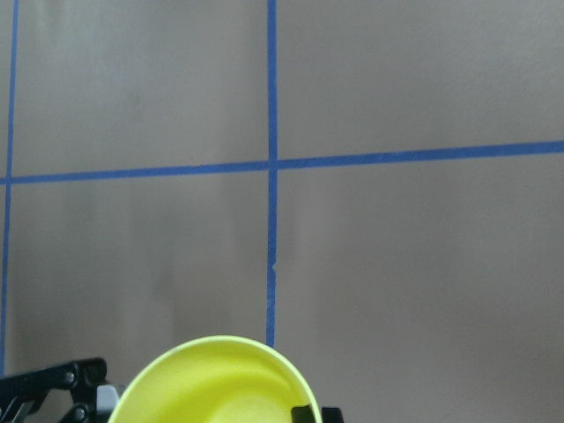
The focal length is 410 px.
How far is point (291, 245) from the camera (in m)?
0.411
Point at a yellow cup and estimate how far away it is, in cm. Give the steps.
Location: (212, 379)
Edges: (134, 379), (304, 379)
Span in the image = 304 − 134 = 170 px
True span ≈ 8.2 cm
Depth = focal length × true span / span in the image = 410 × 8.2 / 170 = 19.8 cm
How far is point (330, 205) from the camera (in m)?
0.398
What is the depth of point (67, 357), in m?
0.513
